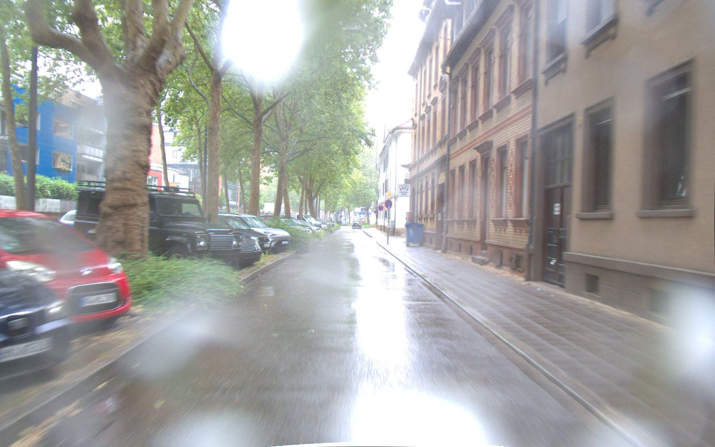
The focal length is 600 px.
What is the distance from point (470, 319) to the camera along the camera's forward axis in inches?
386

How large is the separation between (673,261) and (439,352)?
150 inches

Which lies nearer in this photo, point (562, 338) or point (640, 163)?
point (562, 338)

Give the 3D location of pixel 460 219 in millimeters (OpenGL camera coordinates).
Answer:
(3932, 5, -24309)

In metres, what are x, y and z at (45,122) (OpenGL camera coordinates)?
(-26.79, 7.82, -50.67)

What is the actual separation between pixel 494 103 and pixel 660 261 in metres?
11.2

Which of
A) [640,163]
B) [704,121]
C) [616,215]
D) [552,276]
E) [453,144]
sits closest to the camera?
[704,121]

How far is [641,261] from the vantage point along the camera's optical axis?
9483 mm

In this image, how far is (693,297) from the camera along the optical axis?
26.3ft

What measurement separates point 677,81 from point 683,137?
0.88 metres

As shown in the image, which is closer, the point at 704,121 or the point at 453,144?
the point at 704,121

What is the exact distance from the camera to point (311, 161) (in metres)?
49.7

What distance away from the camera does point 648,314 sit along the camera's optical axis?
9183 mm

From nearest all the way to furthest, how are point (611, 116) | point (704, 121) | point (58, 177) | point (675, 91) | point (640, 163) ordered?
point (704, 121)
point (675, 91)
point (640, 163)
point (611, 116)
point (58, 177)

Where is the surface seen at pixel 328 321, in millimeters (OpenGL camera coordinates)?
(-539, -1495, -9302)

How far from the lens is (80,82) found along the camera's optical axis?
105 feet

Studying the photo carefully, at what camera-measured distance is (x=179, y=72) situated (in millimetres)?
12178

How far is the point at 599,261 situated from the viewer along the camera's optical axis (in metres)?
10.9

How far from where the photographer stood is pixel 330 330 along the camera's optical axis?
860cm

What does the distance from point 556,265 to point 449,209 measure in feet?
43.6

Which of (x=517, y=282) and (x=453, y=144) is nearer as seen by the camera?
(x=517, y=282)

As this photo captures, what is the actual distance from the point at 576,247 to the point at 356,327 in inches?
220

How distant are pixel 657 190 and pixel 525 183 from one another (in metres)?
7.31
